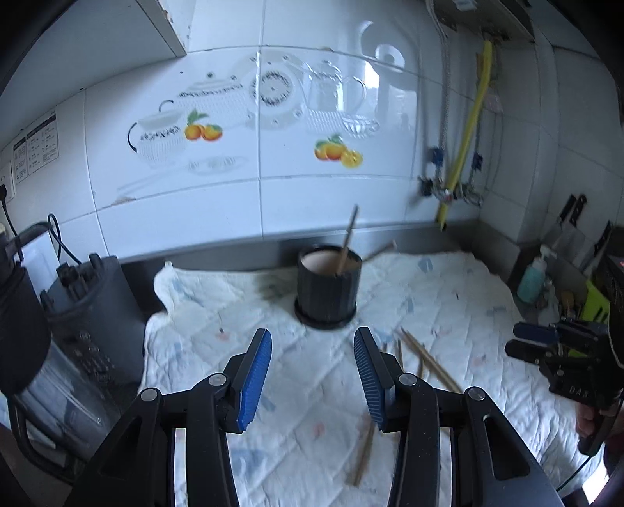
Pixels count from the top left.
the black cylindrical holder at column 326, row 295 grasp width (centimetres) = 9.7
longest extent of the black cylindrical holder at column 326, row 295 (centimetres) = 14.9
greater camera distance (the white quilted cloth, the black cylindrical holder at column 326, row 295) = black cylindrical holder
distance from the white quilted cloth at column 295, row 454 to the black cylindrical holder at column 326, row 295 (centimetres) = 23.7
